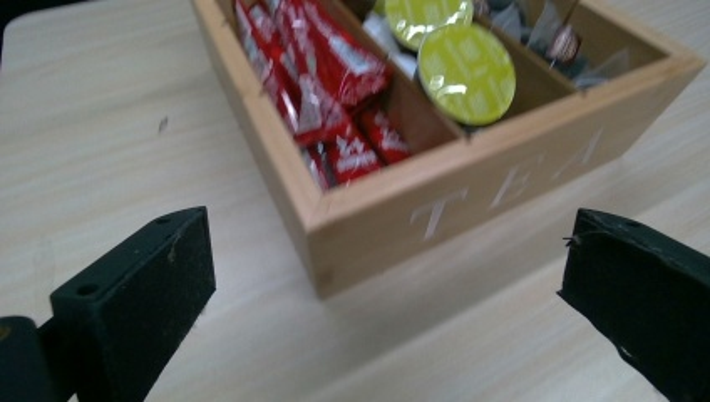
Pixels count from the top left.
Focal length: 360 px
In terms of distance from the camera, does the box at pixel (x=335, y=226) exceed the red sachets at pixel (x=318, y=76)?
no
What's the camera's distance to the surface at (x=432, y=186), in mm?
Roughly 151 mm.
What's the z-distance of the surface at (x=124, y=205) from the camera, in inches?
It's roughly 8.9 in from the lens.
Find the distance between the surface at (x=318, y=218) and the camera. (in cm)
Around 13.5 cm.
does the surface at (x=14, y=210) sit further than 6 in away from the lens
yes
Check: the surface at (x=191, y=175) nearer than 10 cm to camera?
no
